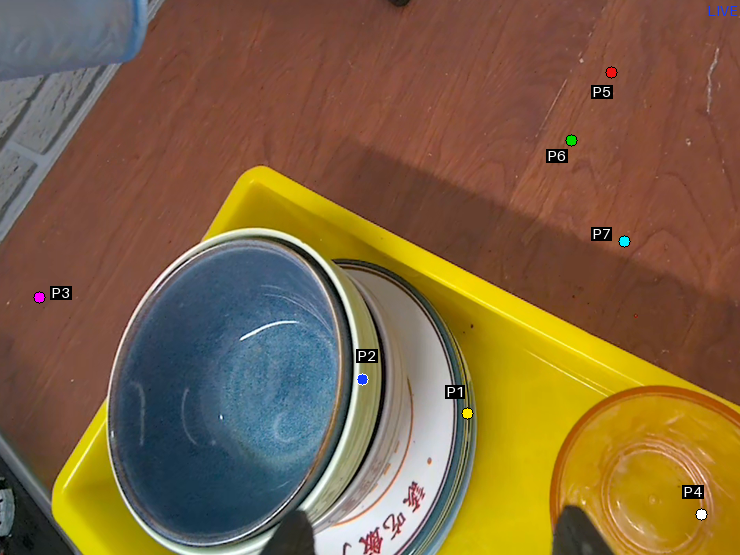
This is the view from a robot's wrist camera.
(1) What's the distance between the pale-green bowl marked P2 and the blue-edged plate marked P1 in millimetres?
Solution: 93
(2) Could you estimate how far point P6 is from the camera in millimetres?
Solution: 387
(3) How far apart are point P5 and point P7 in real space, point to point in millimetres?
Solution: 134
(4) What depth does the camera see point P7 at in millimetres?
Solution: 351
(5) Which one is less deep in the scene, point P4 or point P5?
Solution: point P4
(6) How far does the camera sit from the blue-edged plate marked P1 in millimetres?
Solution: 321
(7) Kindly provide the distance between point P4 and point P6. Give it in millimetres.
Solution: 247
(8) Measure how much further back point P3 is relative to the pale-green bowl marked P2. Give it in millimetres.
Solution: 338
